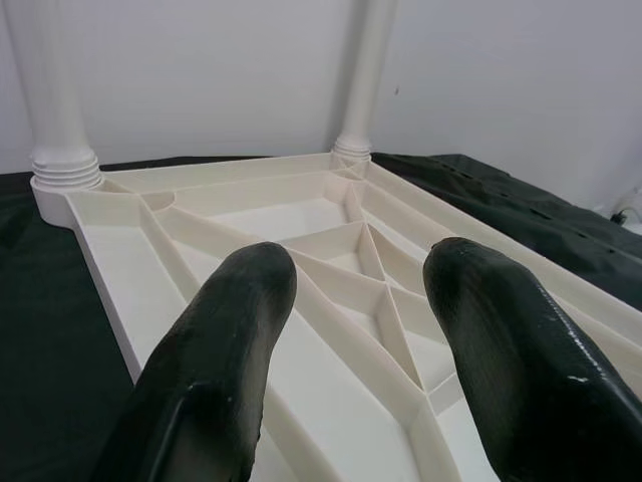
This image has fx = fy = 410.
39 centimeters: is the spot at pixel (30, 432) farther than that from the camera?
No
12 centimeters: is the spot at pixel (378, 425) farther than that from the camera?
Yes
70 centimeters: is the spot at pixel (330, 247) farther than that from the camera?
No
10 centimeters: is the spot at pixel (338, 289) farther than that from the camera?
Yes
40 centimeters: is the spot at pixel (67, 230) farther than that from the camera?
No
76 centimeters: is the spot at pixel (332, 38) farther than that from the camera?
No
